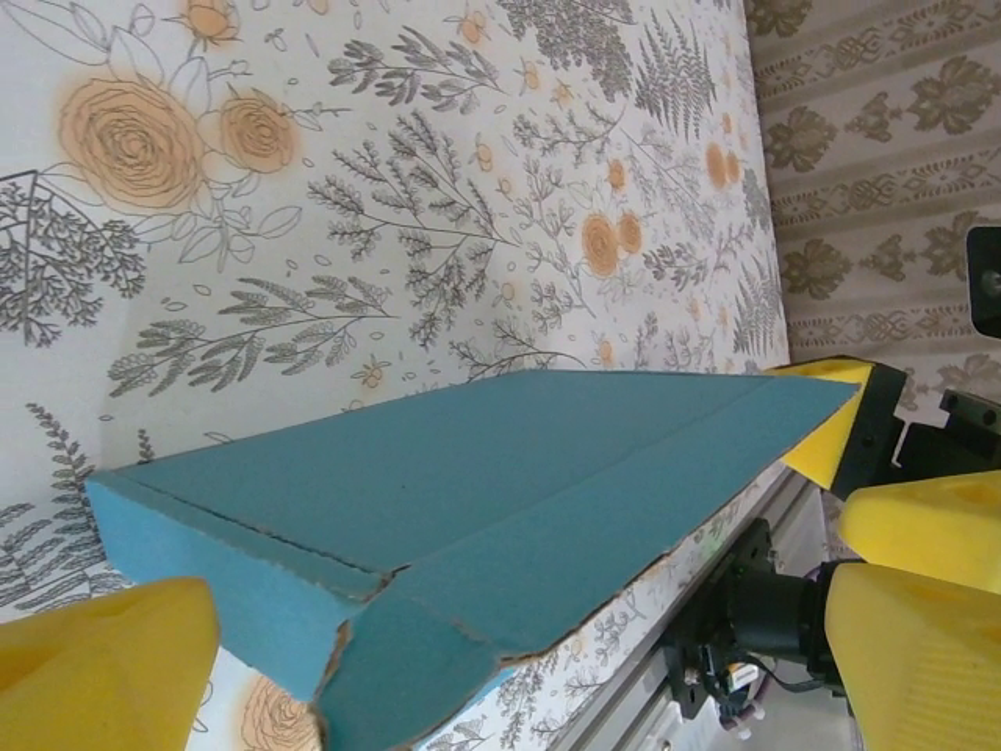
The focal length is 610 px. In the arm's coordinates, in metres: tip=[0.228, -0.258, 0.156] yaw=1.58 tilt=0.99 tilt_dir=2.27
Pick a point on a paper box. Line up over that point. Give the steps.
Paper box: pixel (391, 551)
Going straight down, the gripper lands at: (517, 599)
Gap right in the picture: about -0.005 m
Gap up in the picture: about 0.006 m
Picture right, in the arm's axes = (cos(yaw), sin(yaw)) = (cos(1.58), sin(1.58)) = (-0.009, 1.000)
Picture up, in the arm's axes = (-sin(yaw), cos(yaw)) = (-1.000, -0.009)
Move = gap right * picture right + gap up * picture up = -0.005 * (-0.009, 1.000) + 0.006 * (-1.000, -0.009) = (-0.006, -0.005) m
Goal = tip + move = (0.228, -0.258) + (-0.006, -0.005) = (0.222, -0.263) m
Length of the move = sqrt((-0.006)^2 + (-0.005)^2) = 0.008 m
Lined up to begin with (within 0.02 m)? 0.008 < 0.02, so yes
